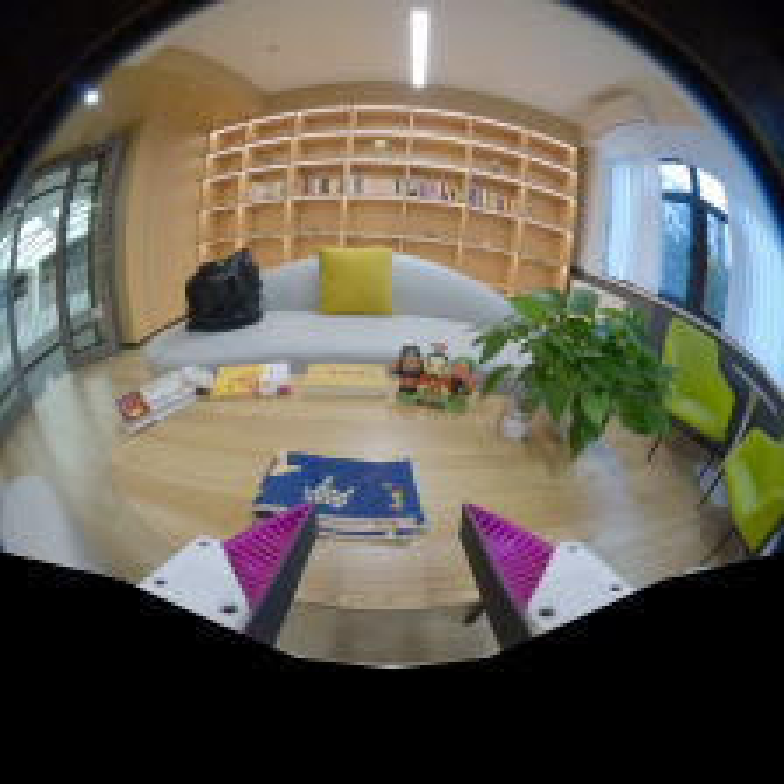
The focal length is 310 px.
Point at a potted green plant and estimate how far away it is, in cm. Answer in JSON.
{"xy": [589, 362], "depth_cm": 45.5}
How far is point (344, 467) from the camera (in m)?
0.50
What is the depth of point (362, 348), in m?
1.16
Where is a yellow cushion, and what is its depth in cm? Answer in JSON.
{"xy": [348, 278], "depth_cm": 148.5}
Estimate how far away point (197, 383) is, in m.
0.64
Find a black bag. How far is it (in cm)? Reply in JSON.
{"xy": [225, 295], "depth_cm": 114.4}
